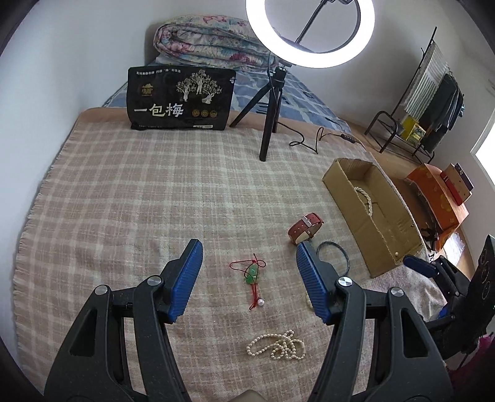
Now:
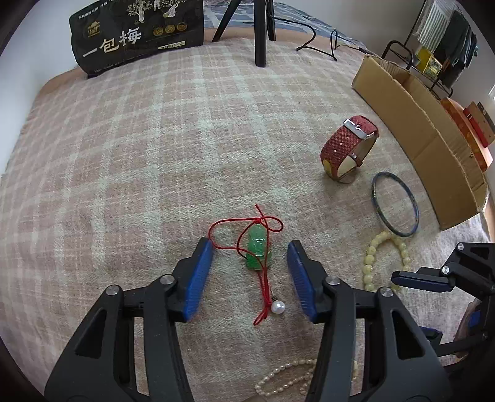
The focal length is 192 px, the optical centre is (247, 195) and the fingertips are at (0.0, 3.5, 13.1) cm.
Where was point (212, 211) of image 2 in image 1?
[231, 253]
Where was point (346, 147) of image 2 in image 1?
[300, 230]
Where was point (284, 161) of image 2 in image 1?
[269, 232]
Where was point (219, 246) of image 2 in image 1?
[234, 271]
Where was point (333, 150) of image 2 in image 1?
[294, 231]
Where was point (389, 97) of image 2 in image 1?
[343, 192]
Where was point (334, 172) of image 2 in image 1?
[294, 241]
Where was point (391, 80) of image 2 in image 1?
[346, 181]
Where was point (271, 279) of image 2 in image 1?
[258, 289]
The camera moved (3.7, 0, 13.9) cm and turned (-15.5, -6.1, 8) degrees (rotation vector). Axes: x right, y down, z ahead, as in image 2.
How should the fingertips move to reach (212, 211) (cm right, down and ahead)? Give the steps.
In image 1: (231, 253)
Lens distortion: small
Corrected for the turn = (231, 253) rotated by (15.5, 6.1, -8) degrees = (256, 200)
Shift in x = 256 - 212 = 44 px
Pixels from centre = 256 - 247 = 9 px
Depth = (focal length * move right - pixels from centre * move ahead) / shift = (192 * 3.7 - 9 * 13.9) / 44 = (710.4 - 125.1) / 44 = 585.3 / 44 = 13.3 cm
Right of the camera = (x - centre x) * depth / focal length = (212 - 247) * 13.3 / 192 = -2.4 cm
Down from the camera = (y - centre y) * depth / focal length = (211 - 195) * 13.3 / 192 = 1.1 cm
From the fingertips = (right, down, depth) - fingertips = (-2.4, 1.1, 13.3) - (0.0, 3.5, 13.1) = (-2.4, -2.4, 0.2) cm
Would the fingertips close on that exact spot? no
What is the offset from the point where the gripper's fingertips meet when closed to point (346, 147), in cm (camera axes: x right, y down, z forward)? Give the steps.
In image 1: (300, 230)
Lens distortion: too large to triangulate
Estimated depth ≈ 11.5 cm
Right of the camera ≈ 6.7 cm
Down from the camera ≈ -3.3 cm
From the fingertips = (right, down, depth) - fingertips = (6.7, -3.3, 11.5) - (0.0, 3.5, 13.1) = (6.7, -6.8, -1.6) cm
Would the fingertips close on that exact spot? no
